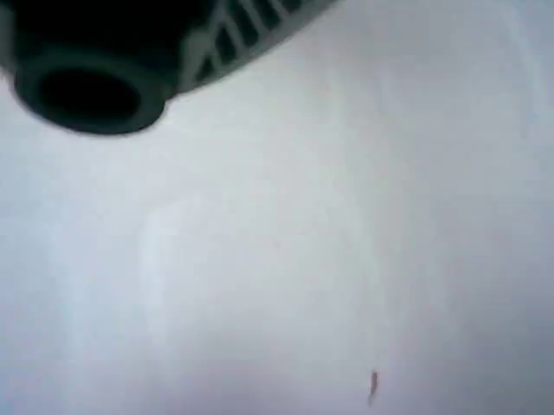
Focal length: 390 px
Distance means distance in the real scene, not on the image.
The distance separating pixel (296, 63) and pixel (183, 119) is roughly 6 cm.
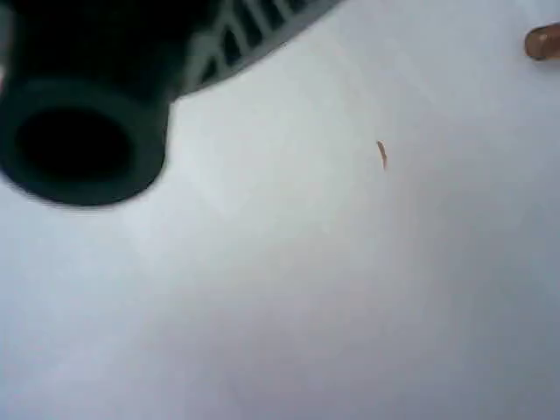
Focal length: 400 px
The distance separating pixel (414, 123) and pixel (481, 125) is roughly 3 cm.
